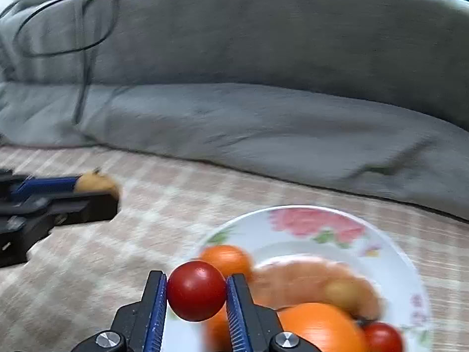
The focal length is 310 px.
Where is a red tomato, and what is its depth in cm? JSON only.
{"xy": [196, 286], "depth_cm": 11.4}
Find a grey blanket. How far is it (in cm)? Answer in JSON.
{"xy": [296, 135], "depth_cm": 28.1}
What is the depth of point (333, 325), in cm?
13.0
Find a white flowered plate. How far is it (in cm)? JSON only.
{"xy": [269, 234], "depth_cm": 22.5}
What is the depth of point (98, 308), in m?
0.228
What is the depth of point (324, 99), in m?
0.262
